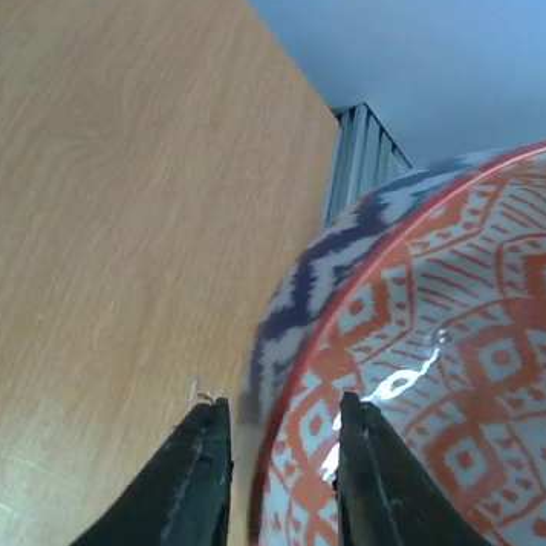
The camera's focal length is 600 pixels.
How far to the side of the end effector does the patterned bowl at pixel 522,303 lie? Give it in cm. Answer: 5.8 to the right
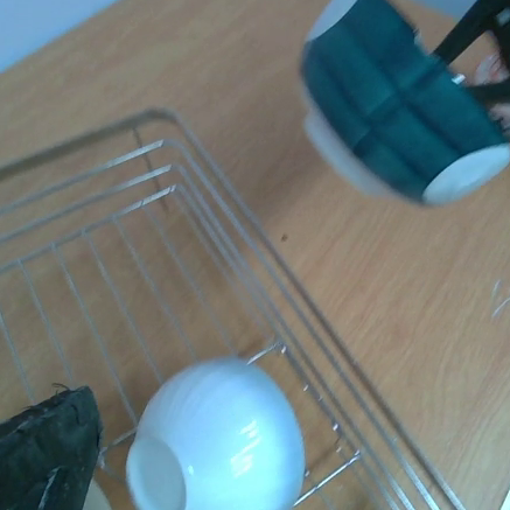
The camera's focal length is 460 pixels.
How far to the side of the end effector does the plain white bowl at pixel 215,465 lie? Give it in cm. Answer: 5.4 to the left
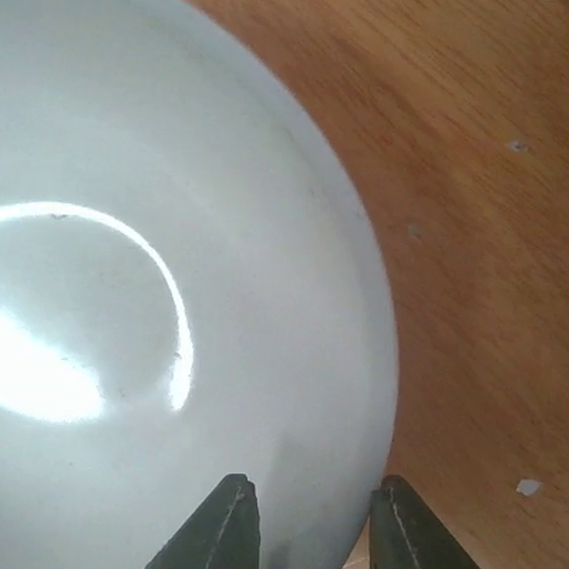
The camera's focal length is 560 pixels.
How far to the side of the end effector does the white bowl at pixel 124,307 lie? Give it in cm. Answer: 4.3 to the left
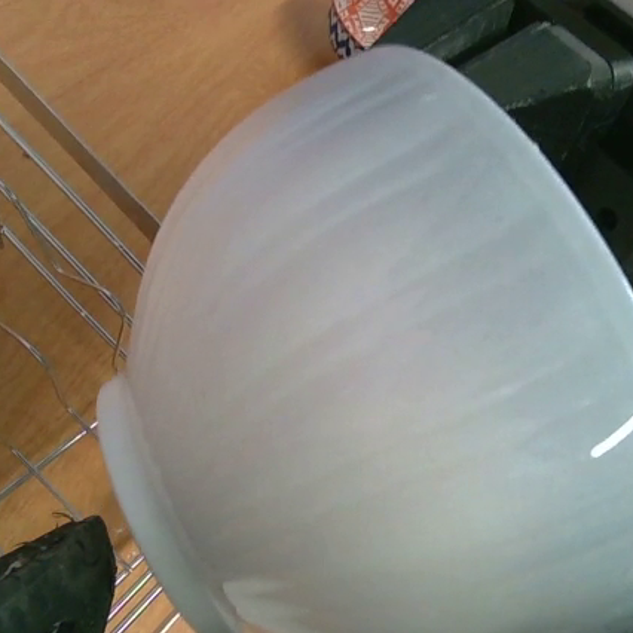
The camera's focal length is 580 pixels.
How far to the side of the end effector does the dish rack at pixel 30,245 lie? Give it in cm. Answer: 20.3 to the left
